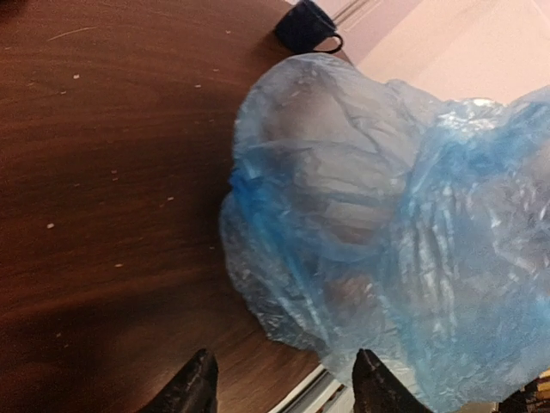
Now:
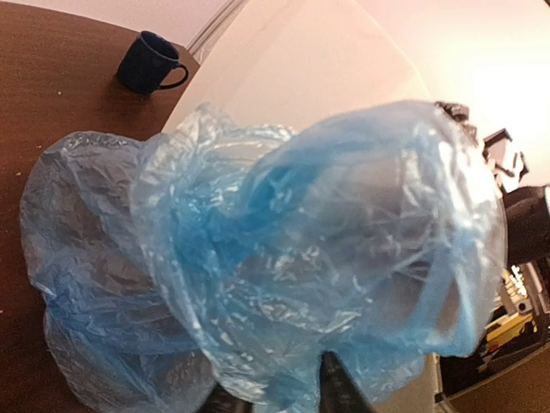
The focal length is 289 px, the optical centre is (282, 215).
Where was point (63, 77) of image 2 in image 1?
[228, 20]
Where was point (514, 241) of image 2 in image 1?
out of view
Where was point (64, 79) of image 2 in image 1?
[229, 22]
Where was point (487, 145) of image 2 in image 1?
out of view
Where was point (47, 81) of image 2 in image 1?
[214, 19]
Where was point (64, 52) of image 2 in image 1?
[225, 0]
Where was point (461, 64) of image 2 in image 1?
out of view
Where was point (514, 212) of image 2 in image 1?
out of view
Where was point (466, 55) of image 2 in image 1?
out of view
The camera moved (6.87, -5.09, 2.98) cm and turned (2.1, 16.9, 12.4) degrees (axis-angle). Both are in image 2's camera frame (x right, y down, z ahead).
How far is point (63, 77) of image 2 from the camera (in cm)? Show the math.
Same point in image 1: (228, 20)
Lens distortion: too large to triangulate
Depth by eye ~ 30.2 cm
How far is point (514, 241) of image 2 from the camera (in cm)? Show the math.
Same point in image 1: out of view, so can't triangulate
Depth by eye ~ 18.6 cm
